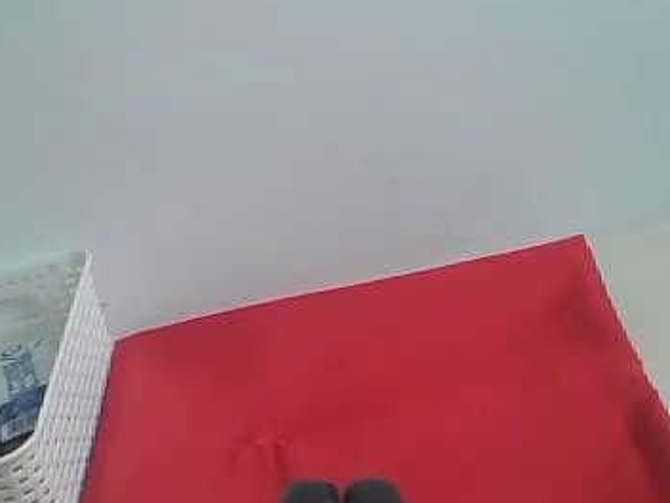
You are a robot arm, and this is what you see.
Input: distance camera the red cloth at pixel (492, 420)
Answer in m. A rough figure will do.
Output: 0.49 m.
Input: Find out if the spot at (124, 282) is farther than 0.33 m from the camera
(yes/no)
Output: Yes.
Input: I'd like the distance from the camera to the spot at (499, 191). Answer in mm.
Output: 623 mm.
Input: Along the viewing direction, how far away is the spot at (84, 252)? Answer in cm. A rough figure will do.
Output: 60 cm.
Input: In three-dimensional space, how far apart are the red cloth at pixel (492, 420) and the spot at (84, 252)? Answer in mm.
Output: 283 mm.
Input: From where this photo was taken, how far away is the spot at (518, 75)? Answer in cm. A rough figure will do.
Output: 58 cm.
